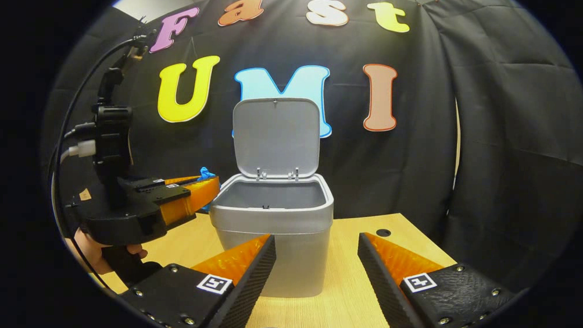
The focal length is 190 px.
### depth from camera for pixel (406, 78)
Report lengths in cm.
56.7

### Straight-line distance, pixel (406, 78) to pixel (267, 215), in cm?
75.7

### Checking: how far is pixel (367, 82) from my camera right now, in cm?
57.6

